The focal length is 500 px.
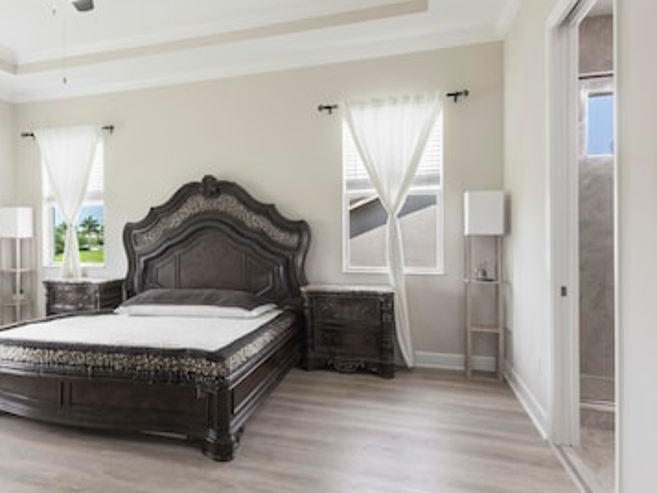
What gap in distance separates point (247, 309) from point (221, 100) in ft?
6.90

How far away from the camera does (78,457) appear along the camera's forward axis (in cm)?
244

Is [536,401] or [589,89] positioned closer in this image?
[536,401]

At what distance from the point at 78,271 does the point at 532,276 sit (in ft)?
13.7

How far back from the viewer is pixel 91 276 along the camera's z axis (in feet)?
16.5

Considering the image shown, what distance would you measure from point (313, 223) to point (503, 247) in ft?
5.09

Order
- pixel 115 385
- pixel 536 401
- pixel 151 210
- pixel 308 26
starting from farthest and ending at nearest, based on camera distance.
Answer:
pixel 151 210, pixel 308 26, pixel 536 401, pixel 115 385

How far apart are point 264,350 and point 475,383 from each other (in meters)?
1.74

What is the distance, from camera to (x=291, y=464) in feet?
8.34

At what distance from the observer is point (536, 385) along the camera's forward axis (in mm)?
3349

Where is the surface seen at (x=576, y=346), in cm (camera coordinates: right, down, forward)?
(124, 52, 293)

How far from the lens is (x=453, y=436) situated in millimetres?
3042

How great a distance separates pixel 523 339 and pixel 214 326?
209cm

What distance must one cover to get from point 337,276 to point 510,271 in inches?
54.3

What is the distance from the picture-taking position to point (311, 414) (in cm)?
324

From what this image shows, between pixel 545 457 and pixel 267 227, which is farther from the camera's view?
pixel 267 227

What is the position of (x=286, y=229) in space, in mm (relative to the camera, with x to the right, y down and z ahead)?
(-423, -164, 4601)

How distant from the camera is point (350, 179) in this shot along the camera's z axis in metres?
4.63

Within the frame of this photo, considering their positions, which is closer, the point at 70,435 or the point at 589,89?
the point at 70,435

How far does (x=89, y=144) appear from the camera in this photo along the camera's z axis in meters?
4.92

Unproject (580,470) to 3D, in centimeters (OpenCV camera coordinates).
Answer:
(115, 106, 269)

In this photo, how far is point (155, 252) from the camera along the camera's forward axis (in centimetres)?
472

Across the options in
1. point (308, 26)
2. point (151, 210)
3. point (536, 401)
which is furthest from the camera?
point (151, 210)
